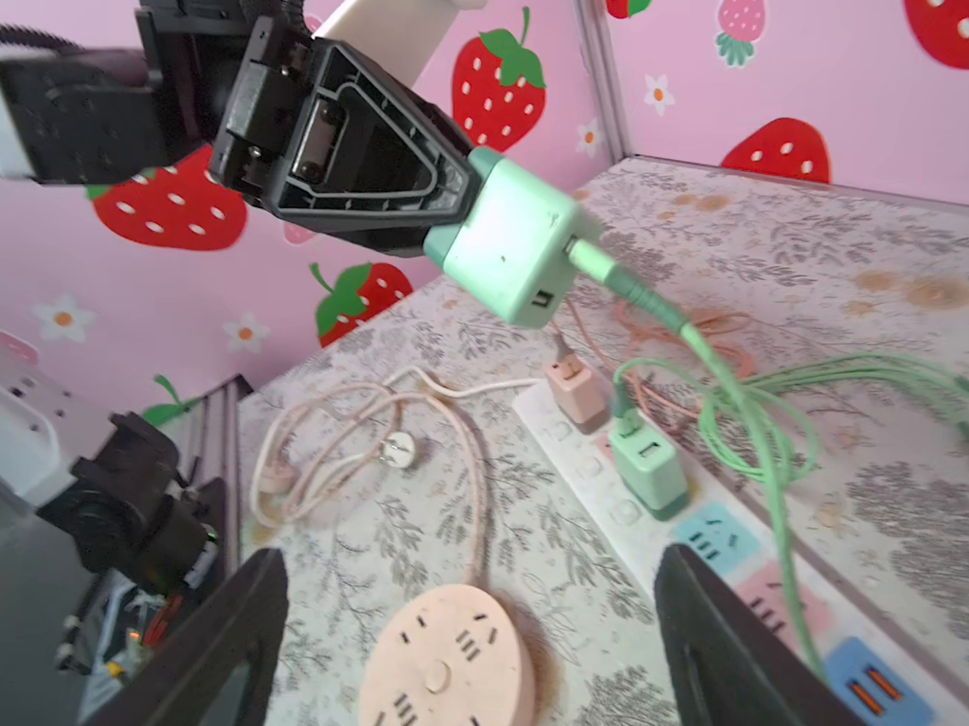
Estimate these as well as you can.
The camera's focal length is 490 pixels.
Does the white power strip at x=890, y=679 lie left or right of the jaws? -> right
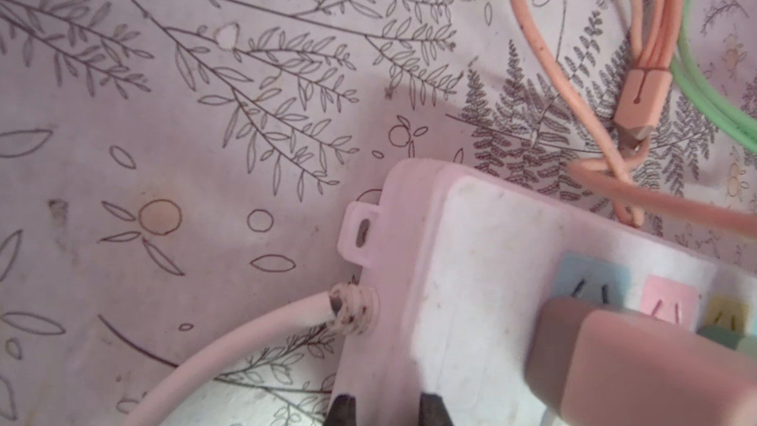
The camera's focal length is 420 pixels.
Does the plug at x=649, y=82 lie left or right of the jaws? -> right
